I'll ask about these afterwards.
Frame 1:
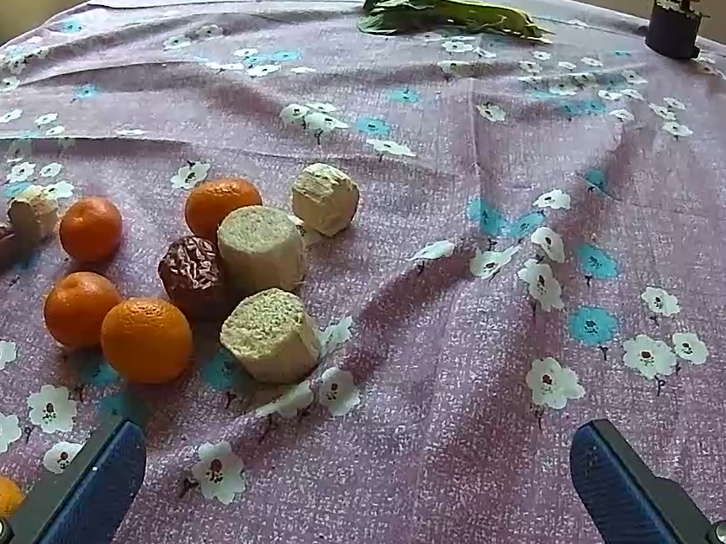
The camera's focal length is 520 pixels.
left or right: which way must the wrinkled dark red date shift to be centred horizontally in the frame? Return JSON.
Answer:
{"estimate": "right"}
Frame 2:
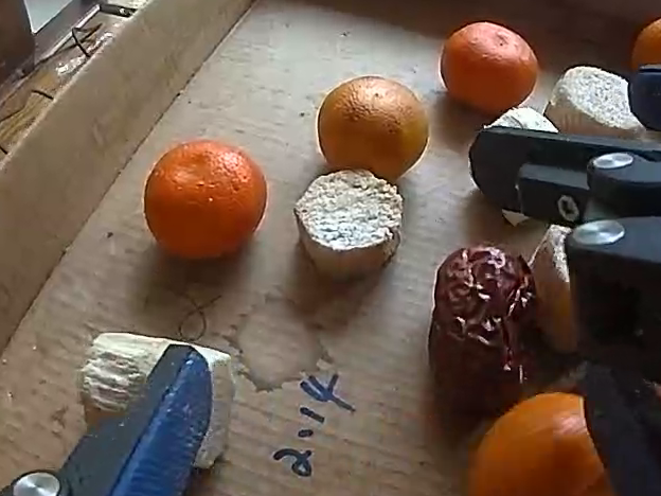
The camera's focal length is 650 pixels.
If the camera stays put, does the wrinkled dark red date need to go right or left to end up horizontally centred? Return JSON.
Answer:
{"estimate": "left"}
